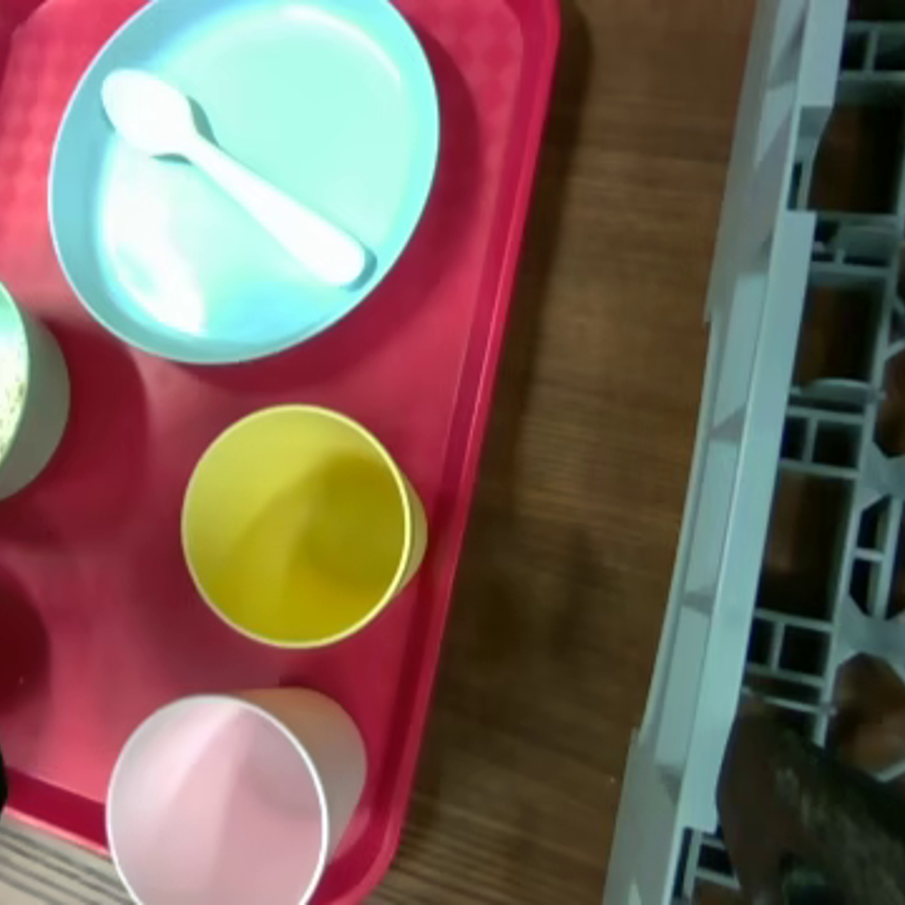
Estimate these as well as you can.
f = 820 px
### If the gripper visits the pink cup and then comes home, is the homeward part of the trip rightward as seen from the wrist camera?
yes

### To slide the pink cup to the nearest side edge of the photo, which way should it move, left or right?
left

